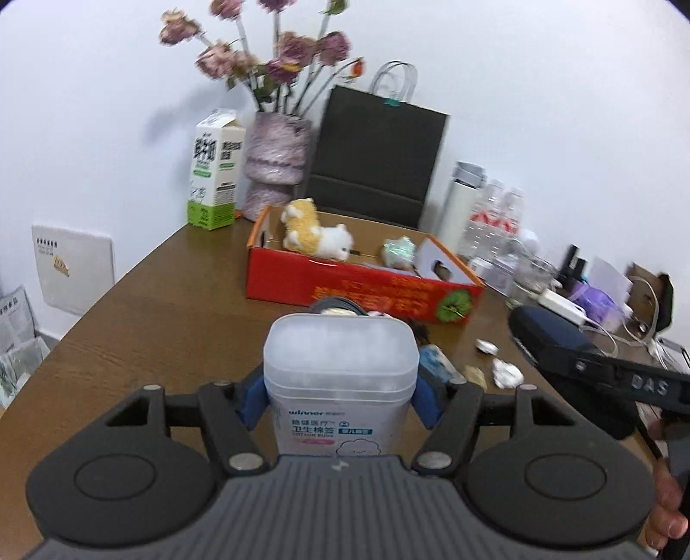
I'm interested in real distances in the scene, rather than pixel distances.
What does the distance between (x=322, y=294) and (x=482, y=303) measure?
0.33 m

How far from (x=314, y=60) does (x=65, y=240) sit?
3.058ft

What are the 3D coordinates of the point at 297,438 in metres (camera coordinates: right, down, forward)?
(-0.018, 0.062, 0.121)

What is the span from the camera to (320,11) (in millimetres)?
542

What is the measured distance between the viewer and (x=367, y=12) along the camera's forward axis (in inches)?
21.42

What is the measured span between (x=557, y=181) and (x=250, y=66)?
0.84 metres

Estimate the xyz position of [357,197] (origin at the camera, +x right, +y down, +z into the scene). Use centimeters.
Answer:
(3.4, -18.9, 65.3)

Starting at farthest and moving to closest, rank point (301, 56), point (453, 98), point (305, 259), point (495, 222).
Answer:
point (495, 222), point (453, 98), point (301, 56), point (305, 259)

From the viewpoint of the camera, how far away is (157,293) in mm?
359

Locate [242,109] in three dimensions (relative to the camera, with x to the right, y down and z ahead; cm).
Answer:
(-23.4, -42.3, 65.3)

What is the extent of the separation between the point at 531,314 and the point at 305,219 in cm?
39.1

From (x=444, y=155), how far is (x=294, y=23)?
0.49 meters

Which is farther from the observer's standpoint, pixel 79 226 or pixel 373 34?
pixel 79 226

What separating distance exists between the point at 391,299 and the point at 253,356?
198mm

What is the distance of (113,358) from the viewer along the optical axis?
24.7 centimetres

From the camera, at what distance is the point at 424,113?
576 millimetres

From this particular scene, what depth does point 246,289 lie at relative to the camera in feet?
1.28

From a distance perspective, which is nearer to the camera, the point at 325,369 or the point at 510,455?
the point at 510,455

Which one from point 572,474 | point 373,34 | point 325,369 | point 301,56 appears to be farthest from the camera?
point 373,34

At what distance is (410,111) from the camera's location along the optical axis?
57.9 centimetres

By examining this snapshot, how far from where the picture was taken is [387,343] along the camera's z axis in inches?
4.50

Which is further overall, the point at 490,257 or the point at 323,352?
the point at 490,257

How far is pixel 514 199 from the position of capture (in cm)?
73.7
